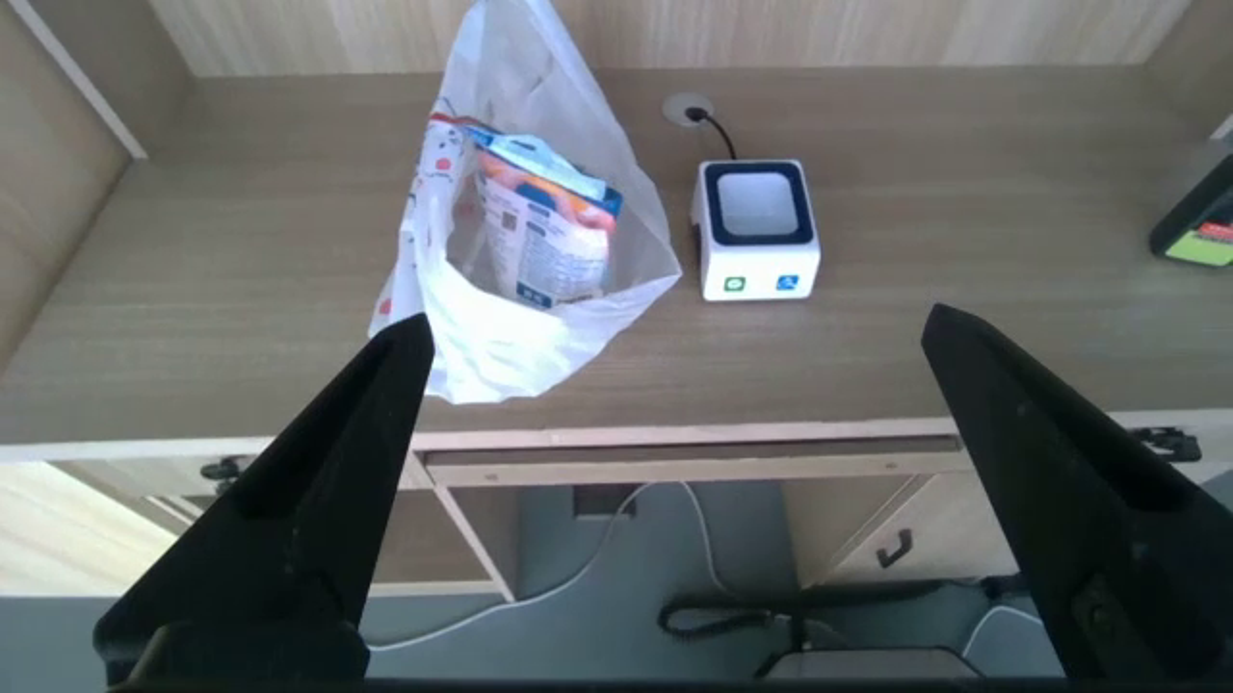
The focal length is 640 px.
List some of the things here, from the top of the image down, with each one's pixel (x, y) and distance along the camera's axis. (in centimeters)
white plastic bag: [511, 64]; 58.9 cm
white barcode scanner box: [754, 220]; 53.6 cm

